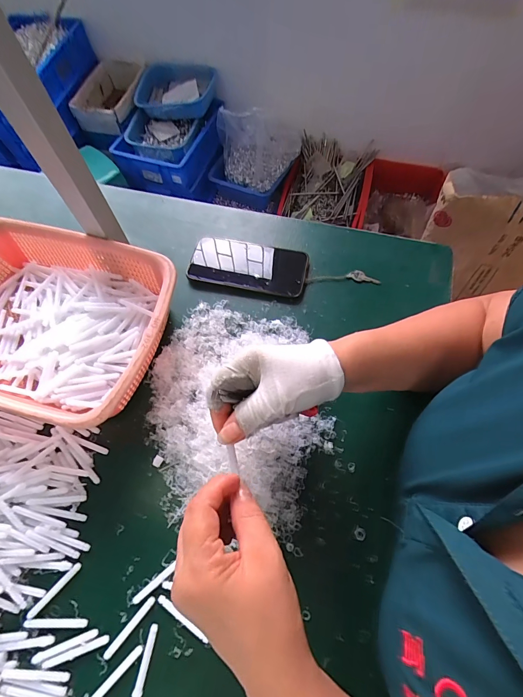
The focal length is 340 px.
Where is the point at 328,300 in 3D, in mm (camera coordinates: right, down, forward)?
(89, -65, 453)

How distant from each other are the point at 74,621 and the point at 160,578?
0.09m

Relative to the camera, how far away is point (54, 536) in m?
0.35

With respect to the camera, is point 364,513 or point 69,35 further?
point 69,35

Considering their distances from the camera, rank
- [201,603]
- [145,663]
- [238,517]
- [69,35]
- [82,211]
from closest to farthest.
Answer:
[201,603] < [238,517] < [145,663] < [82,211] < [69,35]

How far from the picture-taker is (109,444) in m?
0.39

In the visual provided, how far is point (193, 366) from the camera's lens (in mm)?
402

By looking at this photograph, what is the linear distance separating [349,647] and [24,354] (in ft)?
1.54

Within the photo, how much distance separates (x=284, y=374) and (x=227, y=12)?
104.2cm

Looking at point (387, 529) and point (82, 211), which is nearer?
point (387, 529)

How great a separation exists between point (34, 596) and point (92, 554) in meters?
0.06

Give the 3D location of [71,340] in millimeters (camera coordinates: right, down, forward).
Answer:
(-229, -9, 409)

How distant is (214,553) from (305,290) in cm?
33.5

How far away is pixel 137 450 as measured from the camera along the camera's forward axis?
1.263 ft

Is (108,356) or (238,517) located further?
(108,356)

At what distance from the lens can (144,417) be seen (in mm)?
399

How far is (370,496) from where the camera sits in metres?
0.35

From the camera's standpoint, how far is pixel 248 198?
4.380 ft

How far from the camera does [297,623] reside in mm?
213

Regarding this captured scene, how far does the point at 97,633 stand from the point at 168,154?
1281mm

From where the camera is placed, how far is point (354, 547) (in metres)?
0.34

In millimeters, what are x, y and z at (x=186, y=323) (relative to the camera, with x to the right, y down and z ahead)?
(-98, -33, 442)

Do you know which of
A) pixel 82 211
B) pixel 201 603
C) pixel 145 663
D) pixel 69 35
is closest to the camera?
pixel 201 603
